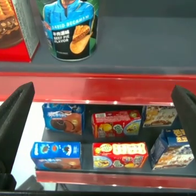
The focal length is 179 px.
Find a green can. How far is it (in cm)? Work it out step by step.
Position in the image: (71, 30)
Endpoints: (44, 30), (97, 30)
Span in pixels = 97 - 44 = 53 px
Real span ≈ 6.1 cm
Distance = focal length × real span / span in pixels = 179 × 6.1 / 53 = 20.6 cm
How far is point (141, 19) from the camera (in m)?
0.291
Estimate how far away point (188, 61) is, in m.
0.220
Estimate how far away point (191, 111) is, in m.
0.102
